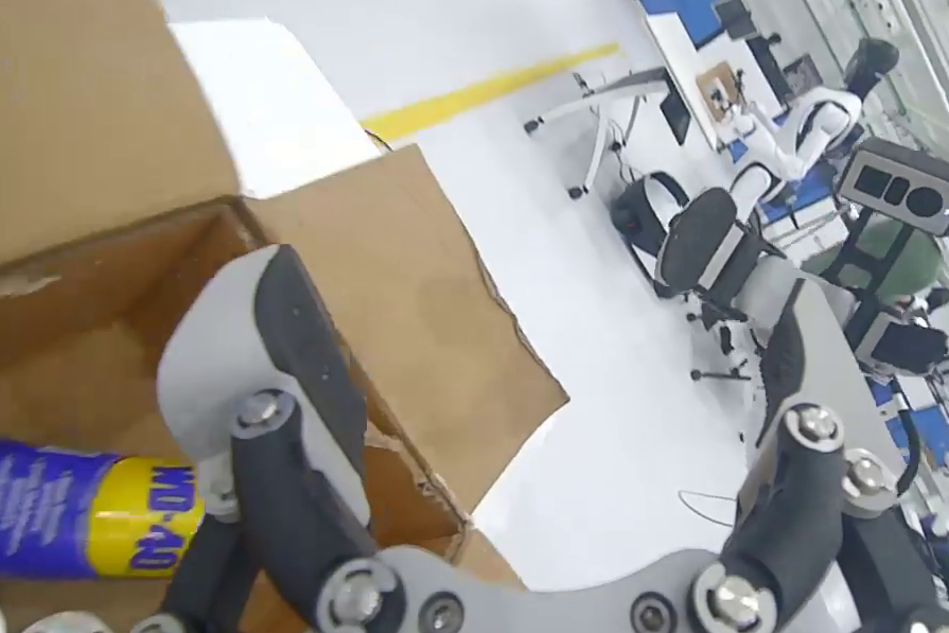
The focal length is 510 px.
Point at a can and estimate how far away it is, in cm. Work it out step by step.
Location: (34, 492)
Edges: (23, 577), (33, 445)
Apparent size = √((33 − 23)² + (577 − 445)²) = 132 px
True size ≈ 6.0 cm
Depth = focal length × true size ÷ apparent size = 510 × 6.0 ÷ 132 = 23.2 cm
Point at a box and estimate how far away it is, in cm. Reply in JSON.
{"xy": [53, 200], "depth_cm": 19.6}
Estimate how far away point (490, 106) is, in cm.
232.4
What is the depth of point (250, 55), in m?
0.524
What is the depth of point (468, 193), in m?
1.903
